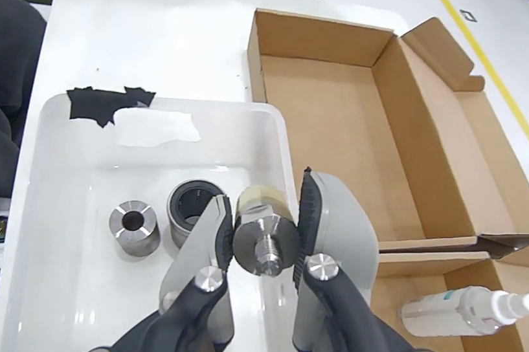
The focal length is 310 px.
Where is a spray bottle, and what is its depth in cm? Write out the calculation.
Pixel: (466, 311)
Edges: (470, 286), (471, 336)
Size in the image = √((471 - 470)² + (336 - 286)²) = 50 px
Actual size ≈ 4.2 cm
Depth = focal length · actual size / size in the image = 310 · 4.2 / 50 = 26.0 cm
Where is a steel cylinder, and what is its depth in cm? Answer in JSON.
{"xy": [133, 230], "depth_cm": 27.6}
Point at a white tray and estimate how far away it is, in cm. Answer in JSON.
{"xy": [29, 269], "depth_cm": 22.9}
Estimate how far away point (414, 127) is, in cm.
40.9
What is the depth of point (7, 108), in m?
0.557
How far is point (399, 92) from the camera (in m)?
0.436
